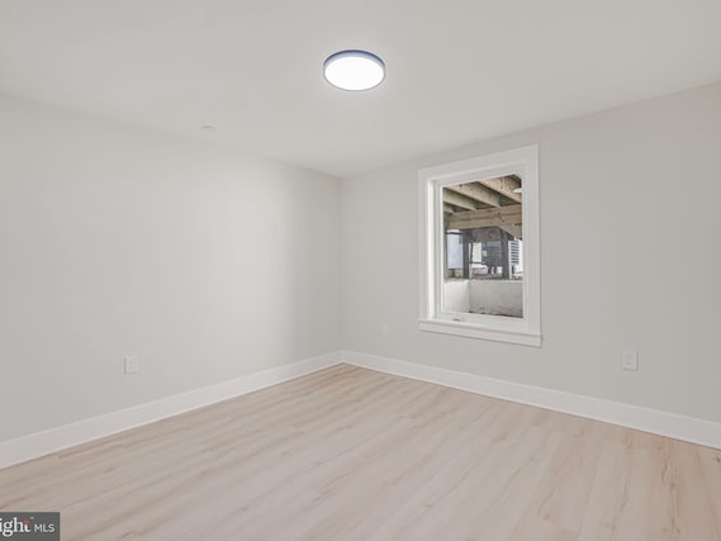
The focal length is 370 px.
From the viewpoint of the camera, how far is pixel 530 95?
2378 millimetres

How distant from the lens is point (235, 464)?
2.25 metres

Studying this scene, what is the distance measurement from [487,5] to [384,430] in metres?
2.59

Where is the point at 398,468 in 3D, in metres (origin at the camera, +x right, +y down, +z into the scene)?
(0.23, 1.17, 2.15)

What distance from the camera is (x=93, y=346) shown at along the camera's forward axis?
8.83ft

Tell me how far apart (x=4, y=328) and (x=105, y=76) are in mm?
1651

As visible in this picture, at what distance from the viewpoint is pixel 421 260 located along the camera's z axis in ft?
12.3

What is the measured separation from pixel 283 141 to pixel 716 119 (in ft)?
10.2

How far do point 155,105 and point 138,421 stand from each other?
2.31m

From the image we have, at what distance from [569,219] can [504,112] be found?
0.97 m

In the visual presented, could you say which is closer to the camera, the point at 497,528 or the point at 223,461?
the point at 497,528

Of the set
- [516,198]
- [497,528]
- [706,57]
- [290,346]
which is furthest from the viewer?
[290,346]

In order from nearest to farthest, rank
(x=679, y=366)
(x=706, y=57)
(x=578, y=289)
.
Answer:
1. (x=706, y=57)
2. (x=679, y=366)
3. (x=578, y=289)

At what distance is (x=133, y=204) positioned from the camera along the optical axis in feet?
9.43

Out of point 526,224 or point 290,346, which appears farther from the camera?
point 290,346

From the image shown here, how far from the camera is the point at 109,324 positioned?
2763mm

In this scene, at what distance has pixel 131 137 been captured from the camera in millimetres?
2879

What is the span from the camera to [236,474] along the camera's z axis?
7.02ft

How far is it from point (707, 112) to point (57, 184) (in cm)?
427

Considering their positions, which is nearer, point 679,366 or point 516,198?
point 679,366

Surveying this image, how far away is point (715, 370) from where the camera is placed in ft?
7.28

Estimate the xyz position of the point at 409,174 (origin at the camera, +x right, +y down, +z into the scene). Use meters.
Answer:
(0.53, -1.02, 3.85)

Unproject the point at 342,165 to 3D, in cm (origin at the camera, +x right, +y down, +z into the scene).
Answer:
(-18, -115, 402)
